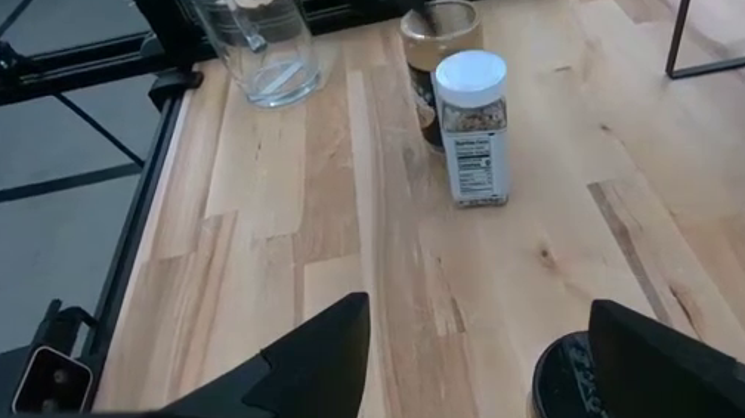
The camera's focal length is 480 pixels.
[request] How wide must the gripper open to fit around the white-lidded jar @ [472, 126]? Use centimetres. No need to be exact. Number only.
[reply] 4
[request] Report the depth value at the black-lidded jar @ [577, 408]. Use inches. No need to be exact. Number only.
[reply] 6
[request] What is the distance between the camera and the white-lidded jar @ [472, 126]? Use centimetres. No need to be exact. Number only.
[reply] 31
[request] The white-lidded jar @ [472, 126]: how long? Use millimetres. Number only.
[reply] 112
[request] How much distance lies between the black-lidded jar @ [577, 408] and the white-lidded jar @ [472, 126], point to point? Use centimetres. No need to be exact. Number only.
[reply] 20
